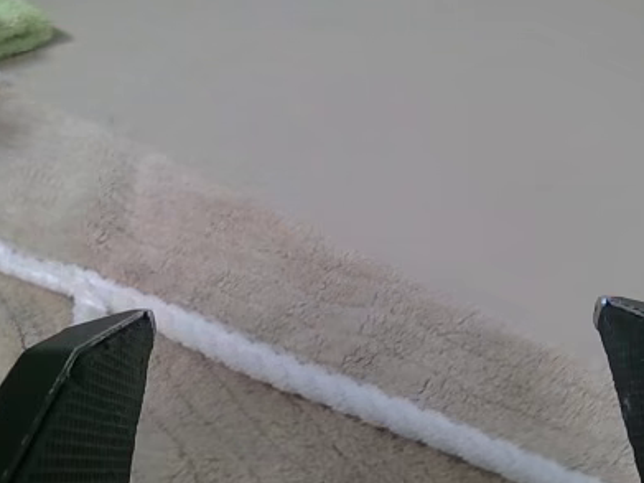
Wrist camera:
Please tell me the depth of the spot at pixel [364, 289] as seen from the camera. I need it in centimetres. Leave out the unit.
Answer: 21.8
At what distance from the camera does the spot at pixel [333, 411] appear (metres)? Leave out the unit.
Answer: 0.177
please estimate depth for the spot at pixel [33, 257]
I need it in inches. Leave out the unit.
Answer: 9.7
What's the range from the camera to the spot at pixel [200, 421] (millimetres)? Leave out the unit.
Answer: 179
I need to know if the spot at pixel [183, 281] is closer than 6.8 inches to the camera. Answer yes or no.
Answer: no
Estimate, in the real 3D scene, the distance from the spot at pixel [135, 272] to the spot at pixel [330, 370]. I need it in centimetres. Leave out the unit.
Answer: 9.3
